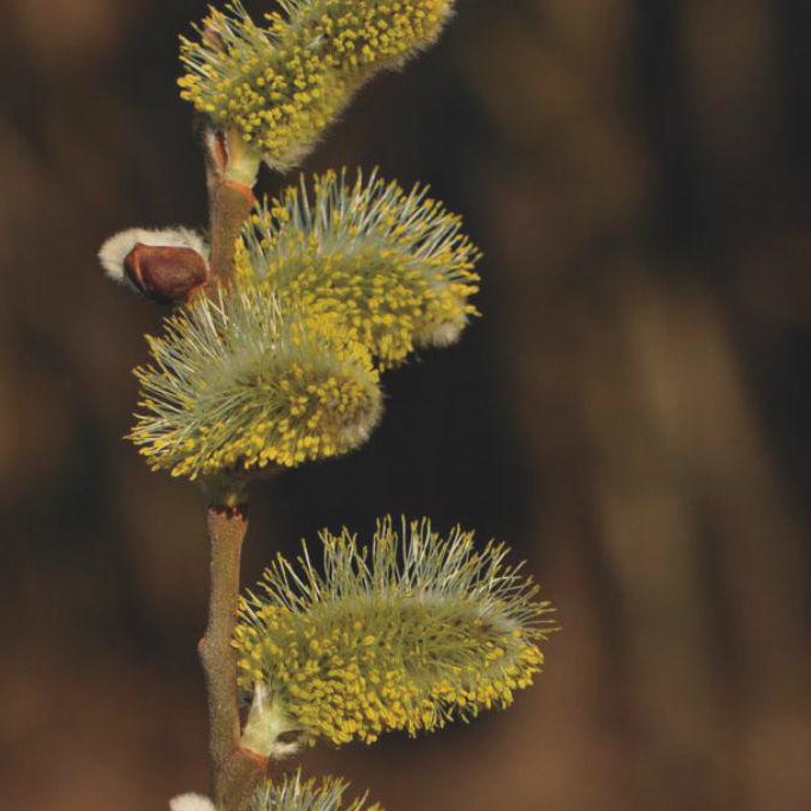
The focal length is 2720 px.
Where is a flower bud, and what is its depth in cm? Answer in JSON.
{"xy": [157, 263], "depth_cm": 30.3}
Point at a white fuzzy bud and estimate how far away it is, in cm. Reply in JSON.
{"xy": [149, 240], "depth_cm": 30.6}
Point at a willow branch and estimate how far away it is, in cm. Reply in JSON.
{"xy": [221, 699], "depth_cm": 31.2}
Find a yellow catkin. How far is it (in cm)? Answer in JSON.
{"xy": [317, 40], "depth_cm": 30.5}
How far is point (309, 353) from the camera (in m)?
0.301
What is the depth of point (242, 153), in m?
0.309
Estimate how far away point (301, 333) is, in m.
0.302
